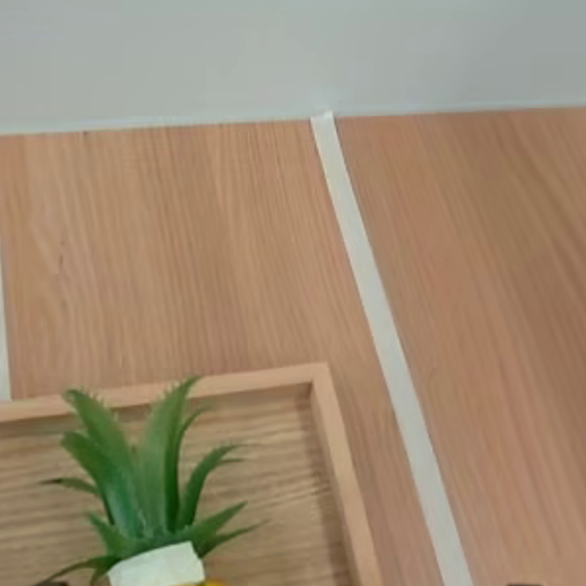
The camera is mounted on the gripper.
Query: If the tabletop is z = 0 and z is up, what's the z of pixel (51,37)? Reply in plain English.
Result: Relative to the tabletop, the height of pixel (51,37) is 5.1 centimetres.
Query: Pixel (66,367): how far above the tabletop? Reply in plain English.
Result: Pixel (66,367) is 0.0 centimetres above the tabletop.
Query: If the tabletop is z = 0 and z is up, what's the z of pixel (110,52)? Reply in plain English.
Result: Measured up from the tabletop, pixel (110,52) is at 4.2 centimetres.
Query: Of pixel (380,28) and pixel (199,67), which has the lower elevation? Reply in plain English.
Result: The one that's lower is pixel (199,67).
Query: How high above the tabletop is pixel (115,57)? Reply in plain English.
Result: Measured up from the tabletop, pixel (115,57) is at 3.9 centimetres.
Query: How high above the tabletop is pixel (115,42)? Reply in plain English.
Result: Pixel (115,42) is 4.7 centimetres above the tabletop.
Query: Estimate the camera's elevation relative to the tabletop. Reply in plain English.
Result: The camera is 29.6 centimetres above the tabletop.
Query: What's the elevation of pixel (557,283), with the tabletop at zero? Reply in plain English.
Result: Relative to the tabletop, the height of pixel (557,283) is 0.0 centimetres.
